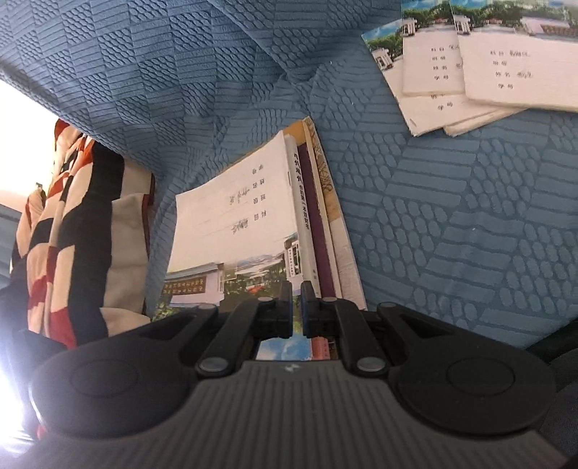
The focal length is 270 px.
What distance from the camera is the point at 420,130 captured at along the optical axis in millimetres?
209

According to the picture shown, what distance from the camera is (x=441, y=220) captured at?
0.180 metres

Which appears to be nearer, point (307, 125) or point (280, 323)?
point (280, 323)

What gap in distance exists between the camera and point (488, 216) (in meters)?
0.156

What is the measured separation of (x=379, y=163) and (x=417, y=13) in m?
0.239

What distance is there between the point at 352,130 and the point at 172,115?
33.6cm

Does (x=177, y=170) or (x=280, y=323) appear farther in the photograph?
(x=177, y=170)

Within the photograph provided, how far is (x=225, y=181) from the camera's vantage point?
289 millimetres

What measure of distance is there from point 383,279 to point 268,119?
0.272m

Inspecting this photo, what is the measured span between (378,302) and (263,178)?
0.152 metres

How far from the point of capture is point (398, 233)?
0.199m

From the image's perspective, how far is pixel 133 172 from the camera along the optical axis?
496mm

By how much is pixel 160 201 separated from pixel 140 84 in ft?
0.774

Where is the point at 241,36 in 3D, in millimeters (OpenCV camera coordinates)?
(-70, -255, 298)

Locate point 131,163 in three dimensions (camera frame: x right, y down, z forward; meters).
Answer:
(-0.356, -0.127, 0.500)

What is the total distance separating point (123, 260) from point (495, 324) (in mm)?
539

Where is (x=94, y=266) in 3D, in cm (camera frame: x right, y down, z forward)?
(-35.1, 8.2, 36.8)

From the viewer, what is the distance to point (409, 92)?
22.4cm

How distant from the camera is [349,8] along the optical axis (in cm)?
26.1

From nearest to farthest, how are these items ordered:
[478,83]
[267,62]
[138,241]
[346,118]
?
[478,83] < [346,118] < [267,62] < [138,241]

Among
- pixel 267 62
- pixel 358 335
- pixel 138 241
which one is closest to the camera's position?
pixel 358 335

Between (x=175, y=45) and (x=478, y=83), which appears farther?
(x=175, y=45)

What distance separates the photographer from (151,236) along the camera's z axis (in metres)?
0.473
